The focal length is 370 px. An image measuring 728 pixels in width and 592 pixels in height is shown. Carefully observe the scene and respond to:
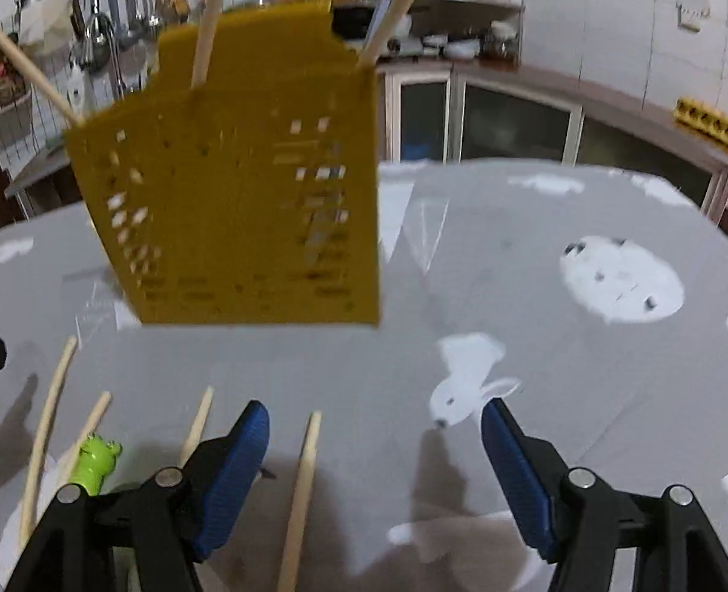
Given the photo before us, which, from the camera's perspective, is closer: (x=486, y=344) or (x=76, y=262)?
(x=486, y=344)

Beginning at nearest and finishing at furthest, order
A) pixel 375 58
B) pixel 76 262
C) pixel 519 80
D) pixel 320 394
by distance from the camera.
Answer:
pixel 375 58 < pixel 320 394 < pixel 76 262 < pixel 519 80

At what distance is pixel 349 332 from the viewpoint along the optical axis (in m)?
0.196

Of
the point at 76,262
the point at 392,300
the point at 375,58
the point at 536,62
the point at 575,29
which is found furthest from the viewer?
the point at 536,62

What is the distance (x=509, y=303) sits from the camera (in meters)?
0.204

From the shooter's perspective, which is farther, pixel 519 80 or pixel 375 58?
pixel 519 80

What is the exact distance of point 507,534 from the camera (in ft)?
0.369

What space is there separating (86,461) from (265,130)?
0.166 meters

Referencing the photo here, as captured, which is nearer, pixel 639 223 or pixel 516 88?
pixel 639 223

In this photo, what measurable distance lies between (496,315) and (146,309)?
204 mm

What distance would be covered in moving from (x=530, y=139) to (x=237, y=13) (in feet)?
4.097

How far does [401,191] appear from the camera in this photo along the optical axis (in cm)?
30.2

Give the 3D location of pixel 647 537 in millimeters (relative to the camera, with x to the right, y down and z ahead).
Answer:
(59, 50, 48)

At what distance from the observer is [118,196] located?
5.87 inches

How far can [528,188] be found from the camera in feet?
1.009

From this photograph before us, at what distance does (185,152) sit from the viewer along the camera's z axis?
138 mm

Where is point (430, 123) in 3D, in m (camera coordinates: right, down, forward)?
(0.258, -0.675, 1.339)

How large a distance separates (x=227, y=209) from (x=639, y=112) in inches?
47.14

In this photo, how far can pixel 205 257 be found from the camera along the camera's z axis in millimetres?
174

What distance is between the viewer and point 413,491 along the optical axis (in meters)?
0.130

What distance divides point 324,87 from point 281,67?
82 millimetres

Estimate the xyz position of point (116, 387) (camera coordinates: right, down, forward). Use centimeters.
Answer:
(-13.7, 4.9, 16.9)

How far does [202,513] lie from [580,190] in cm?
37.9
